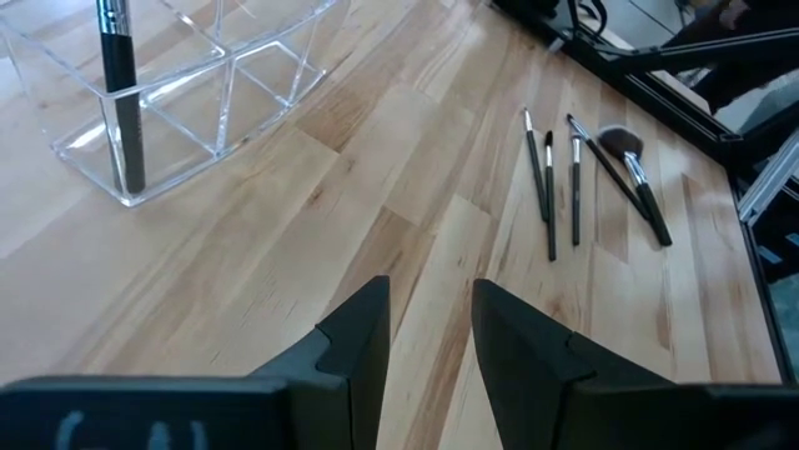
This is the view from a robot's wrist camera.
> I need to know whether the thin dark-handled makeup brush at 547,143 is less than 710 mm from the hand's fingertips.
yes
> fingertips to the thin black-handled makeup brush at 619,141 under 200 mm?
no
